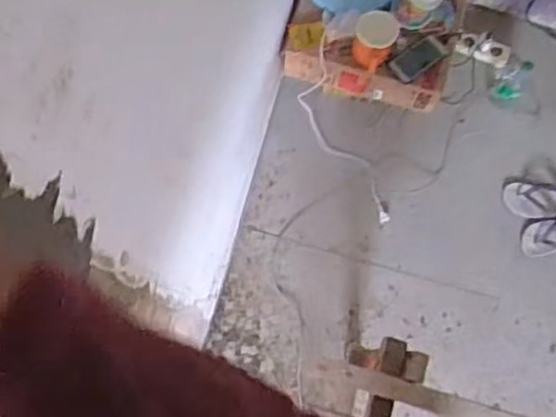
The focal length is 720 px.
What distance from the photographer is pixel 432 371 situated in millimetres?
2167

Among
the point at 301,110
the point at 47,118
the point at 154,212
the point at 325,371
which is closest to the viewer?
the point at 47,118

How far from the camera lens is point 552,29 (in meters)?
2.01

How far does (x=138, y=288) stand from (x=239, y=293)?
1.11 m

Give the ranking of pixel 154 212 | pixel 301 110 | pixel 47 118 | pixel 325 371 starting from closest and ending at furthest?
pixel 47 118
pixel 154 212
pixel 325 371
pixel 301 110

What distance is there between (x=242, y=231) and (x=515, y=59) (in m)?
0.93

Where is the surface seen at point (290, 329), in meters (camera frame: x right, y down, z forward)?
(0.037, 0.346, 2.055)

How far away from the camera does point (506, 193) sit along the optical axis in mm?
2073

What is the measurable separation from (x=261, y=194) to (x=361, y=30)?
23.47 inches

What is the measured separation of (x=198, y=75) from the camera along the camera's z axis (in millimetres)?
1009

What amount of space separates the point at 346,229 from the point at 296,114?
0.37 m

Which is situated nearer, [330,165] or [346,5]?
[346,5]

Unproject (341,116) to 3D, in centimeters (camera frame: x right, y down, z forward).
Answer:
(18.1, -26.2, 203.1)

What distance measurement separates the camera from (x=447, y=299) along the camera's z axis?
2033mm

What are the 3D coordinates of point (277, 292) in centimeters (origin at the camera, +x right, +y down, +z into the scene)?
(-0.3, 24.3, 207.8)

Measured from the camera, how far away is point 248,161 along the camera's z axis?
6.044ft

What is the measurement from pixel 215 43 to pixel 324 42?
81.9cm

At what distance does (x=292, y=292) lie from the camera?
2.08 metres

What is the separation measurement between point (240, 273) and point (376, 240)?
410 millimetres

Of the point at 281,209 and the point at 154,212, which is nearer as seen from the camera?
the point at 154,212

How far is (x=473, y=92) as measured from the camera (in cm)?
202.8

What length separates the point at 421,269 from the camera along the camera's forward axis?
2.05 meters

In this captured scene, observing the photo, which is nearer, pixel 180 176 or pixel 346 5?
pixel 180 176
